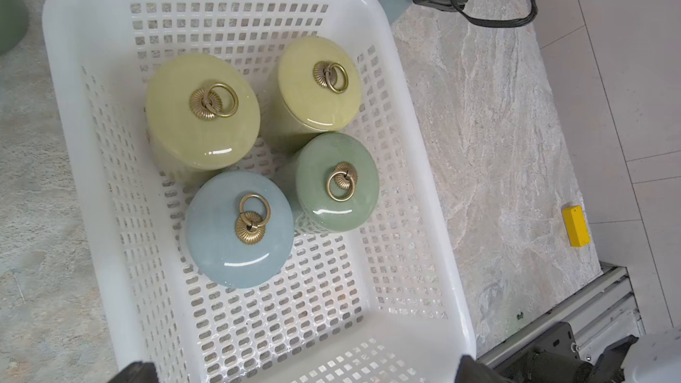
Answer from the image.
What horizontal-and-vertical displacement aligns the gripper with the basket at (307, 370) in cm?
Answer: left by 0.4 cm, down by 19.3 cm
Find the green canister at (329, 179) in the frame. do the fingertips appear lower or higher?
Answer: lower
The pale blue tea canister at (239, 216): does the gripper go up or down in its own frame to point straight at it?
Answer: down
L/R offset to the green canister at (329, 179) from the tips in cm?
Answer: right by 1.5 cm
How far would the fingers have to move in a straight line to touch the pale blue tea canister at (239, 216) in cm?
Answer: ~14.0 cm
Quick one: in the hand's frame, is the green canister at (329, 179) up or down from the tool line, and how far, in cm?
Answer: down by 2.7 cm
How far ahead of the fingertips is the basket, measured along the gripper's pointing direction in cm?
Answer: ~13.6 cm
